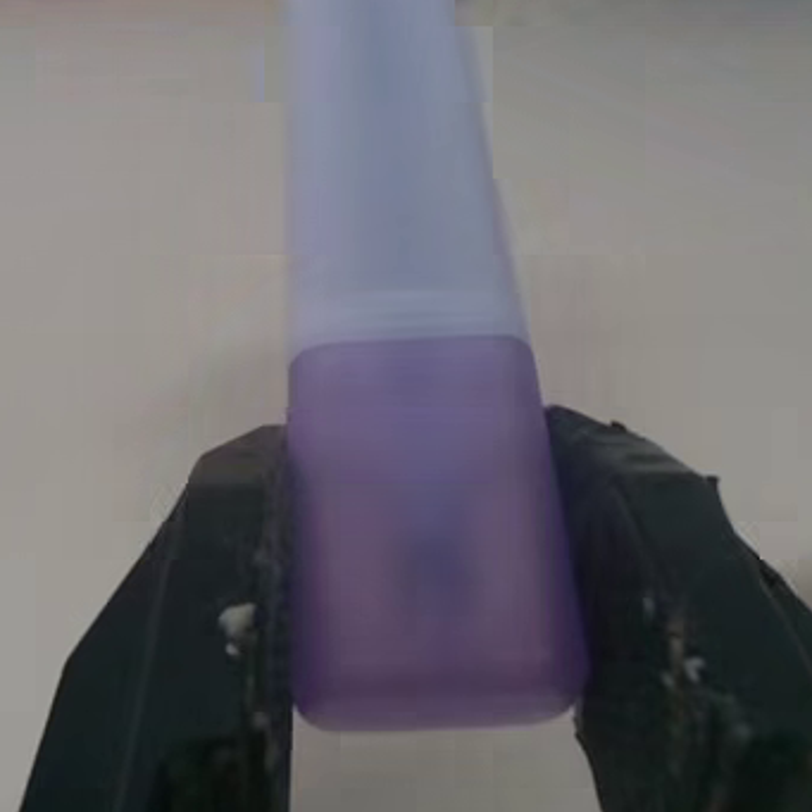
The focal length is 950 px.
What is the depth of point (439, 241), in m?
0.110
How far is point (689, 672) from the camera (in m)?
0.064
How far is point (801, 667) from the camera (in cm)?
6.3
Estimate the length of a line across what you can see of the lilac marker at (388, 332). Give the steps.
Physical size ≈ 2.5 cm
Edges: (292, 334), (525, 330)
Size in the image = √((525 - 292)² + (334 - 330)²) = 233 px
